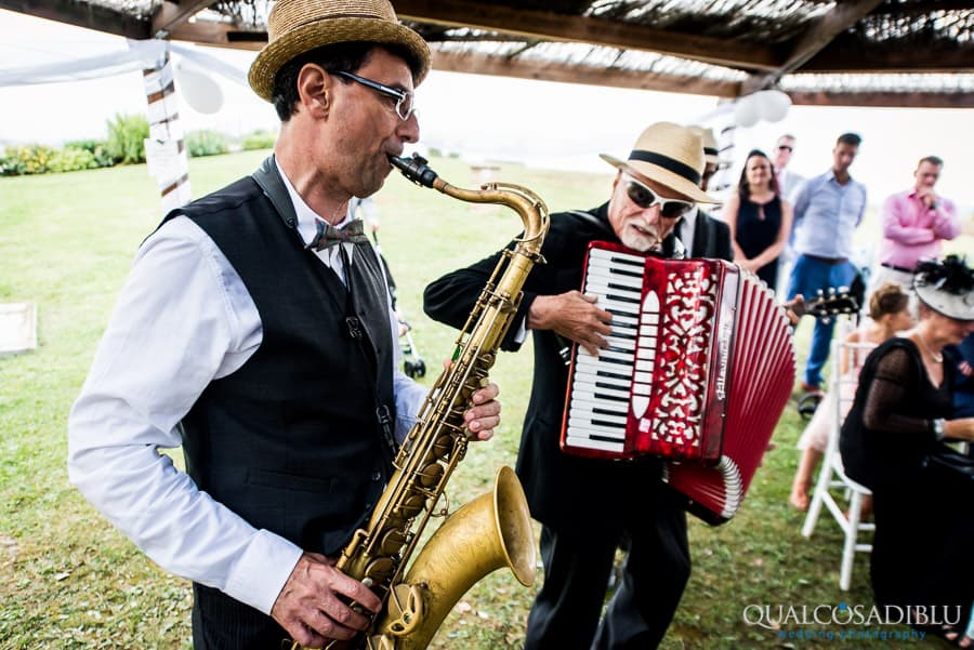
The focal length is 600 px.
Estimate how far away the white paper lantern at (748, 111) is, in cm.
648.8
